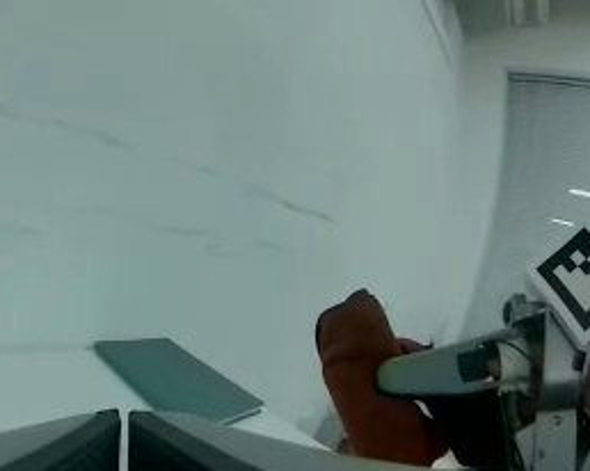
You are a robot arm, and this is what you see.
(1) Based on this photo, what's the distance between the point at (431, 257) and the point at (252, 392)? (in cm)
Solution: About 177.8 centimeters apart.
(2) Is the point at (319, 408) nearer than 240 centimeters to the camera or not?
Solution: Yes.
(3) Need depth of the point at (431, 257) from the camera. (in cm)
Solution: 235.6 centimeters.
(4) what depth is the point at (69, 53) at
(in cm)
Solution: It's 34.8 centimeters away.
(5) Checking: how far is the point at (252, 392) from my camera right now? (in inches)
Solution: The camera is 34.6 inches from the point at (252, 392).
